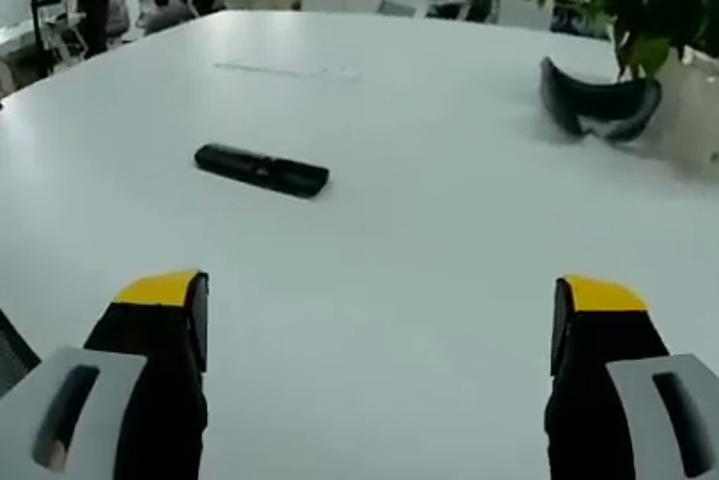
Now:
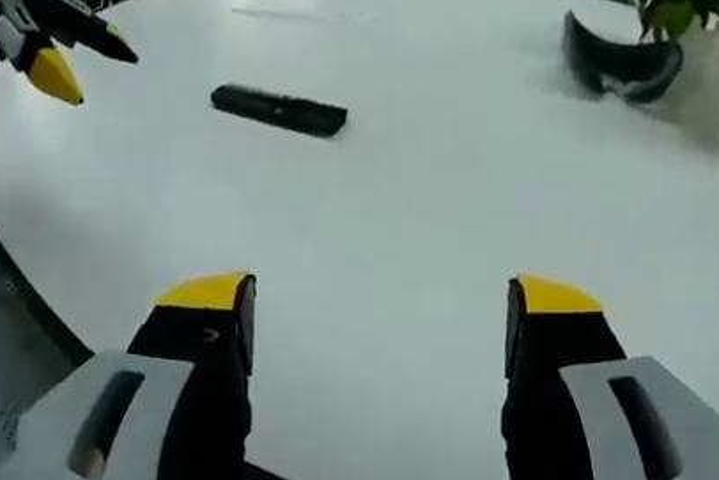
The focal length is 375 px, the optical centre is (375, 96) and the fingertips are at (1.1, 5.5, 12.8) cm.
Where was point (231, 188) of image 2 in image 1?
[215, 248]
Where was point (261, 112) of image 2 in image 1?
[243, 173]
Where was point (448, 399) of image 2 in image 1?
[441, 441]
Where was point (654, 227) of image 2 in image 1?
[640, 264]
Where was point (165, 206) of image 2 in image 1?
[149, 265]
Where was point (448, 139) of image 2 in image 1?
[431, 192]
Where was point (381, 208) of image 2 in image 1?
[365, 265]
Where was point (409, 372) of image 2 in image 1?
[400, 418]
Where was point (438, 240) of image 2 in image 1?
[423, 291]
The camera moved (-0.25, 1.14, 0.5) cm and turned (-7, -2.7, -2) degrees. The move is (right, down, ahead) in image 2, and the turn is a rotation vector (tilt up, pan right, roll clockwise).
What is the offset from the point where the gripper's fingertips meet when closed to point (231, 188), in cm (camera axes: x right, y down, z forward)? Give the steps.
Match in image 1: (215, 248)
Lens distortion: too large to triangulate
Depth ≈ 27.0 cm
Right of the camera ≈ -11.2 cm
Down from the camera ≈ 7.2 cm
Offset = (right, down, depth) - fingertips = (-11.2, 7.2, 27.0) - (1.1, 5.5, 12.8) = (-12.3, 1.7, 14.2) cm
Between the fingers? no
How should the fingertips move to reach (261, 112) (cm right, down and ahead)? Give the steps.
Match in image 1: (243, 173)
Lens distortion: small
Without the rotation = (243, 173) rotated by (7, 2.7, 2) degrees = (263, 121)
Shift in y = 121 - 112 = 9 px, too small to triangulate
Depth ≈ 35.4 cm
Right of the camera ≈ -11.2 cm
Down from the camera ≈ 1.6 cm
Offset = (right, down, depth) - fingertips = (-11.2, 1.6, 35.4) - (1.1, 5.5, 12.8) = (-12.3, -3.9, 22.6) cm
Between the fingers? no
